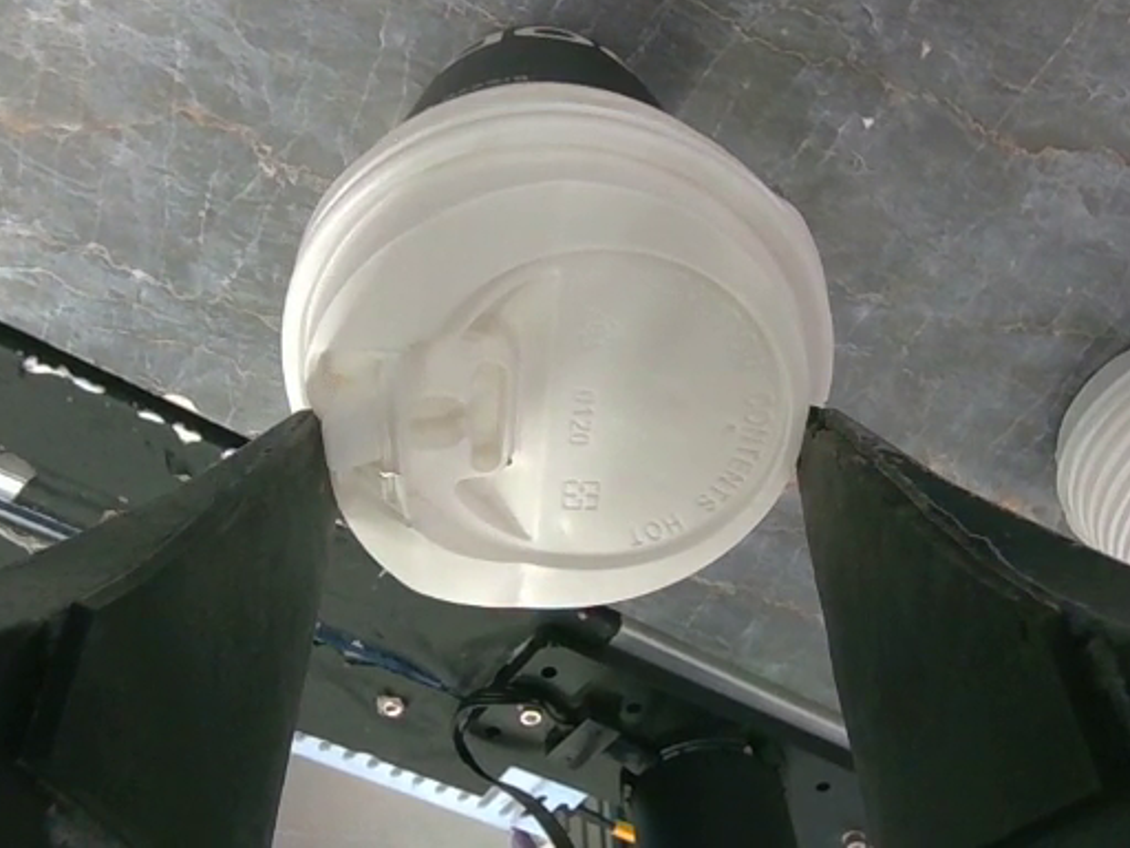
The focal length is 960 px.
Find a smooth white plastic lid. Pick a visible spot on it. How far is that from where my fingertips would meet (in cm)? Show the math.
Where the fingertips would meet: pixel (567, 429), depth: about 15.0 cm
Smooth white plastic lid: pixel (559, 345), depth: about 13.6 cm
Ahead = object depth - fingertip depth = 13.6 - 15.0 = -1.4 cm
Right of the fingertips: about -0.1 cm
Down from the fingertips: about -1.3 cm
Distance = sqrt(ahead^2 + right^2 + down^2) = sqrt((-1.4)^2 + (-0.1)^2 + (-1.3)^2) = 1.9 cm
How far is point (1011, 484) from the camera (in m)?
0.339
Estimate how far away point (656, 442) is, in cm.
14.5
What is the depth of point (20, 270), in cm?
27.8
